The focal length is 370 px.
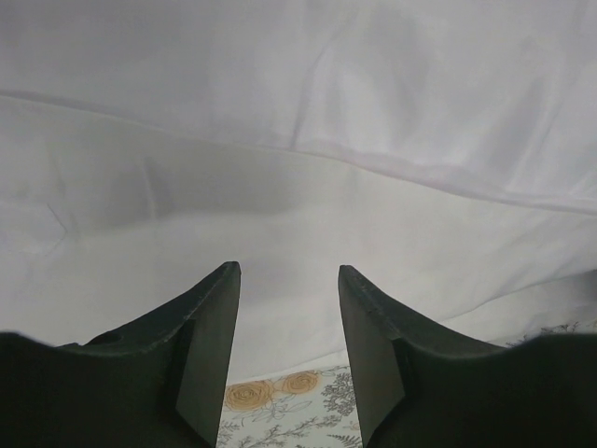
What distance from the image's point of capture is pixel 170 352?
2.62 inches

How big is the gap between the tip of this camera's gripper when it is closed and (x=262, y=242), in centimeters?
6.5

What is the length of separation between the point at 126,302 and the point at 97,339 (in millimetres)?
155

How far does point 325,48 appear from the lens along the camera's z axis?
0.515 ft

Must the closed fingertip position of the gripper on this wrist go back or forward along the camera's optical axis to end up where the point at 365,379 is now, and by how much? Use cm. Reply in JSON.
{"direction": "back", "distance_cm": 5.3}

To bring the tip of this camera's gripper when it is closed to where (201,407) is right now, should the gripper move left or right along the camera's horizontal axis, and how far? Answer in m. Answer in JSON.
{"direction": "left", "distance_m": 0.021}

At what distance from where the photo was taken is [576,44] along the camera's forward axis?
7.30 inches

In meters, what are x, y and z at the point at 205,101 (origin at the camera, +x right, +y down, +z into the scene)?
(-0.039, -0.057, 0.165)

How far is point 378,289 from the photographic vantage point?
11.1 centimetres

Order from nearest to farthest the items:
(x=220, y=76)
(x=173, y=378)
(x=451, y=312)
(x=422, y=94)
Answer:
(x=173, y=378)
(x=220, y=76)
(x=422, y=94)
(x=451, y=312)

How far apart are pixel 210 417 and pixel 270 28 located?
14.5 cm

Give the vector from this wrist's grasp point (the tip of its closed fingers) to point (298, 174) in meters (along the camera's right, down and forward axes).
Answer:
(0.005, -0.046, 0.045)

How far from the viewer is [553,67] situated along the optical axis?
18.9cm

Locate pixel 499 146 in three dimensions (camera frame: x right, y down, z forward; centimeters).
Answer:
(11.9, -4.6, 20.7)

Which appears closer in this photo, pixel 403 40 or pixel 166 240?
pixel 403 40

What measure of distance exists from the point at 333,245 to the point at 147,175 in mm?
111

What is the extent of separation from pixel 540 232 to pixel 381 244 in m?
0.117

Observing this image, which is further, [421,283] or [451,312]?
[451,312]

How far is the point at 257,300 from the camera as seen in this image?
0.762 feet

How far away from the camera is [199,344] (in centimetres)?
8.7

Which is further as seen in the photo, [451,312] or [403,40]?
[451,312]

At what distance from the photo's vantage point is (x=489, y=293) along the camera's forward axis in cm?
26.9

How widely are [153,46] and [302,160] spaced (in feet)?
0.279

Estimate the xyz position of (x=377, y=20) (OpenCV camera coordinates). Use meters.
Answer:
(0.037, -0.089, 0.156)

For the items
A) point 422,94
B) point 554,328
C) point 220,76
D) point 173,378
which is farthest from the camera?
point 554,328

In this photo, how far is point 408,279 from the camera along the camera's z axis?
0.811ft
